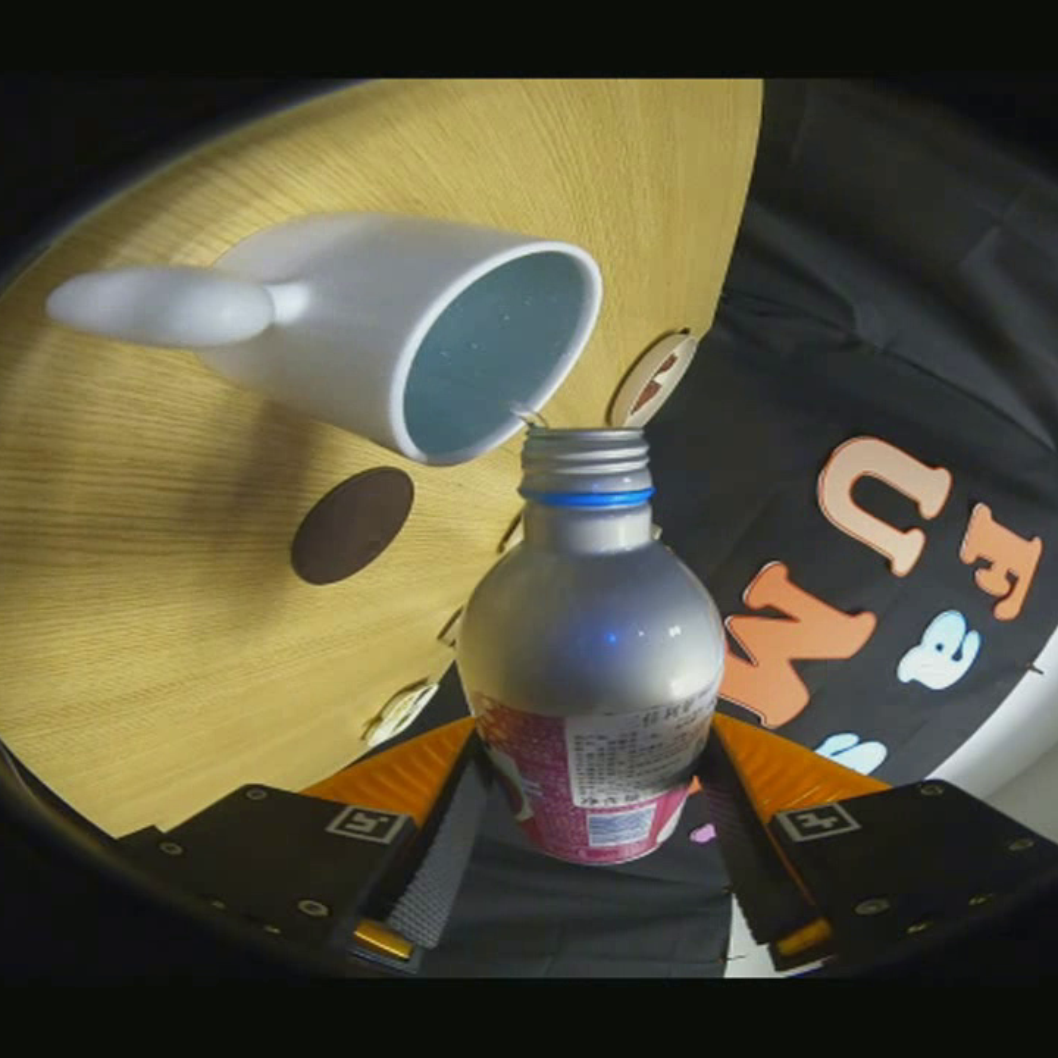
(1) To centre the dark round coaster at (350, 526), which direction would be counterproductive to pan, left or right?
Solution: right
(2) Suppose someone pokes the dark round coaster at (350, 526) so it slides left in the picture; does it go away from the centre or toward the centre of the frame?
Solution: away from the centre
